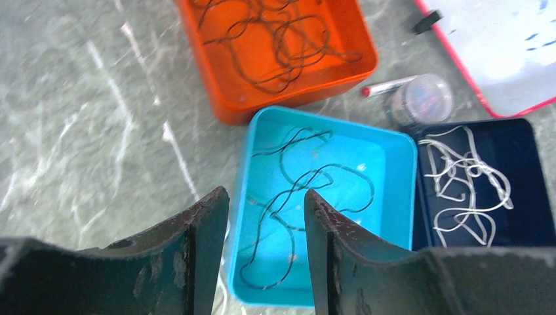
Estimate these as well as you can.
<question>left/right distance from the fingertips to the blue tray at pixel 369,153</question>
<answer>The sideways correction needed to align the end effector with the blue tray at pixel 369,153 is 12.1 cm right.</answer>
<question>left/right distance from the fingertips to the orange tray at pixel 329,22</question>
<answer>The sideways correction needed to align the end effector with the orange tray at pixel 329,22 is 7.0 cm right.</answer>
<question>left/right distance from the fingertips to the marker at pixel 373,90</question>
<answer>The sideways correction needed to align the end effector with the marker at pixel 373,90 is 12.6 cm right.</answer>
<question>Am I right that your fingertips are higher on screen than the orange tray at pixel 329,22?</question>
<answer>No.</answer>
